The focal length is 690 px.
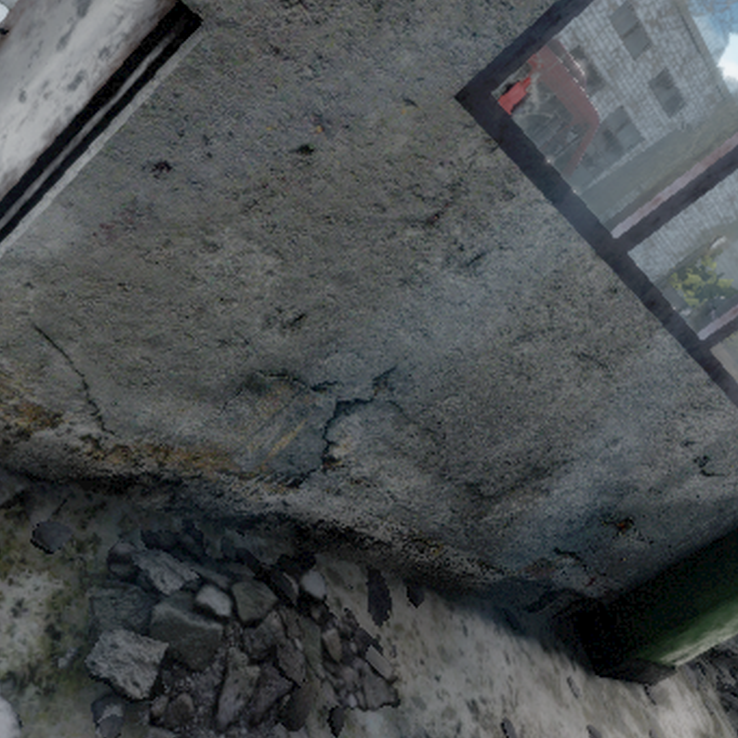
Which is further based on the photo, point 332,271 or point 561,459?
point 561,459

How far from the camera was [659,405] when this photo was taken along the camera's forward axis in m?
4.55

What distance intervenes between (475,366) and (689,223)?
4046 centimetres

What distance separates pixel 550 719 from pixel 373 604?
2.03 metres

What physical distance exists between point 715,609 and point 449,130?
582cm

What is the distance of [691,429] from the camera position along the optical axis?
16.1 ft

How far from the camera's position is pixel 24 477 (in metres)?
3.38

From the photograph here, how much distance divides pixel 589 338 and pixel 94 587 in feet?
9.03

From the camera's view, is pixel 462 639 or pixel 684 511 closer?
pixel 462 639

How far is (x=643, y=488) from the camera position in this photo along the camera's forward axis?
17.7 feet

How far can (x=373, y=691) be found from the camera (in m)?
4.38

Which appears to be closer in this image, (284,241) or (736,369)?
(284,241)

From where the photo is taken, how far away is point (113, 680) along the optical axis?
10.1 ft

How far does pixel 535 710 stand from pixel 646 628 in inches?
69.5

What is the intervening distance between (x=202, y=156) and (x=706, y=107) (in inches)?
1463

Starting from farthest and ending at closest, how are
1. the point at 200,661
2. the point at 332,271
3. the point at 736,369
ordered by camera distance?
the point at 736,369, the point at 200,661, the point at 332,271

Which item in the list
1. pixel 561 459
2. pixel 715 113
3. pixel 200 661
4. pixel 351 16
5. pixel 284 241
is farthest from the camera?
pixel 715 113

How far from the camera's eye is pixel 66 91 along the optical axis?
8.05 feet

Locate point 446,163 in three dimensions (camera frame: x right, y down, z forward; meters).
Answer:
(0.31, -0.83, 2.66)

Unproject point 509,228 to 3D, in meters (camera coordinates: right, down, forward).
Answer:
(0.63, -0.64, 3.02)

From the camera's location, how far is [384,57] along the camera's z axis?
226cm

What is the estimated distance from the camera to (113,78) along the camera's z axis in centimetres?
229

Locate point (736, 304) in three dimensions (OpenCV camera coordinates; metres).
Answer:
(2.24, -0.41, 4.12)
